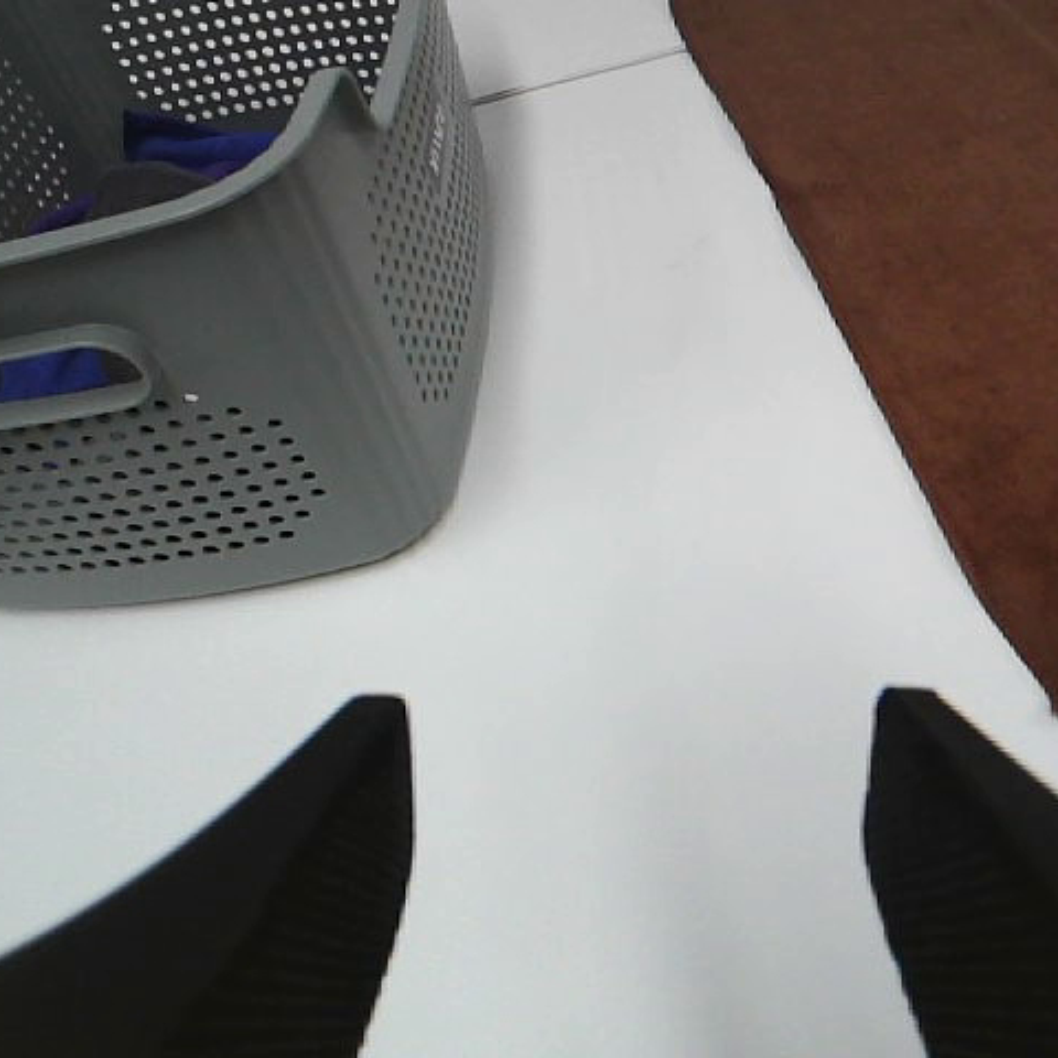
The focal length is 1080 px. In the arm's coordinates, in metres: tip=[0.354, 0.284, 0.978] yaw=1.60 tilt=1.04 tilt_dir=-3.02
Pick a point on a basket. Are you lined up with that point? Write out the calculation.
Basket: pixel (289, 314)
Where the gripper would land if lowered vertically: below the image
Error right in the image ≈ -0.128 m
Error up in the image ≈ 0.210 m
Image right, in the arm's axes = (cos(yaw), sin(yaw)) = (cos(1.60), sin(1.60)) = (-0.029, 1.000)
Image up, in the arm's axes = (-sin(yaw), cos(yaw)) = (-1.000, -0.029)
Move = error right · image right + error up · image up = -0.128 · (-0.029, 1.000) + 0.210 · (-1.000, -0.029) = (-0.206, -0.134) m
New position = tip + move = (0.354, 0.284) + (-0.206, -0.134) = (0.148, 0.150) m
Length of the move = √((-0.206)² + (-0.134)²) = 0.246 m
Lined up (within 0.02 m)? 0.246 ≥ 0.02, so no
